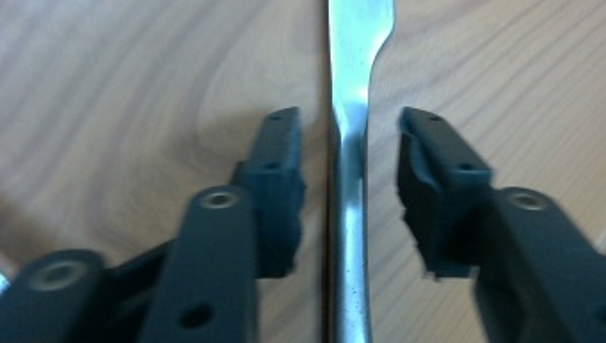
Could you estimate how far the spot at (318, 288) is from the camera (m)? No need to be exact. Roughly 0.12 m.
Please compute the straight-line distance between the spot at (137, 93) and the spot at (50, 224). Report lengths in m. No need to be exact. 0.04 m or so.
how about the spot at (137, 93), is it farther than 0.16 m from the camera No
